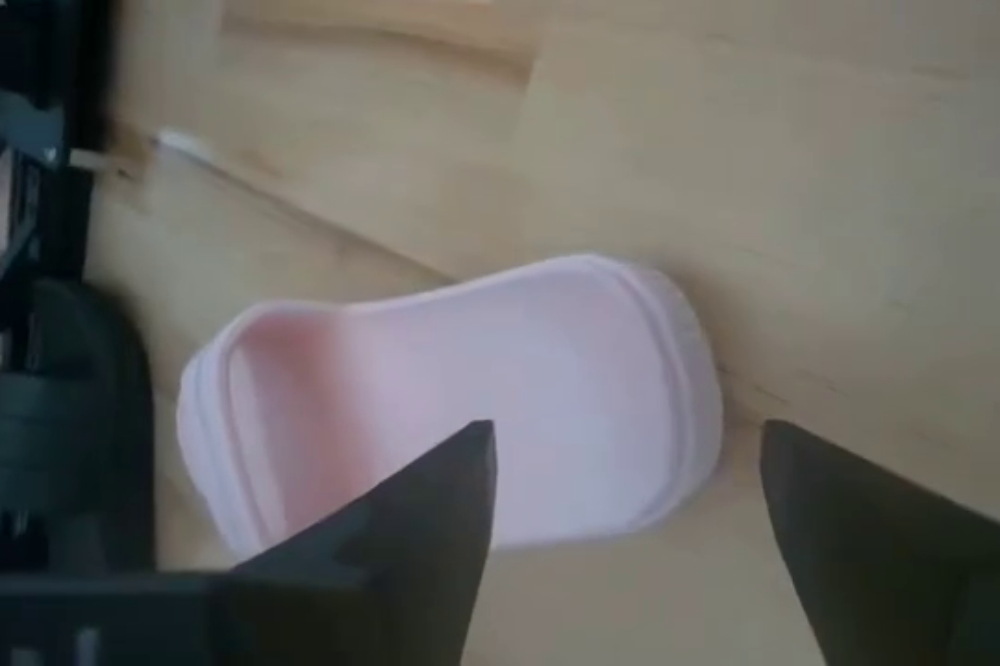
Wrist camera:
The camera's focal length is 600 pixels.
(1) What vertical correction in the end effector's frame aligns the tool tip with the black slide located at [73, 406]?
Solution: 9.8 cm down.
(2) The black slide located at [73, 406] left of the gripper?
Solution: Yes.
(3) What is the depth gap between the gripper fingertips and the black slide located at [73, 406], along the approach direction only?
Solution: ~20.4 cm.
